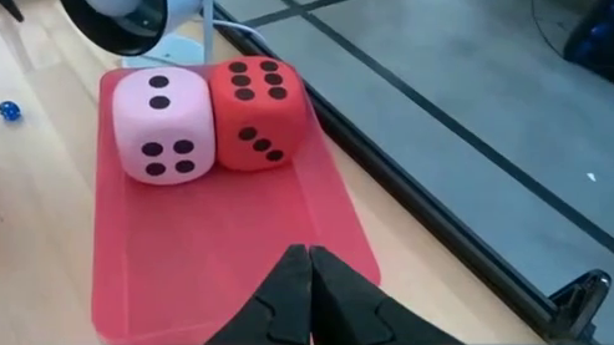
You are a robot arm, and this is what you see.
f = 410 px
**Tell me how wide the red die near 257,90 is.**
Just about 8.1 cm.

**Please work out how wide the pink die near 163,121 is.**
Around 7.7 cm across.

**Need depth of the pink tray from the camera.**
That's 34.8 cm.

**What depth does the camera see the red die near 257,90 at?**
It's about 34.9 cm away.

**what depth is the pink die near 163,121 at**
It's about 32.1 cm away.

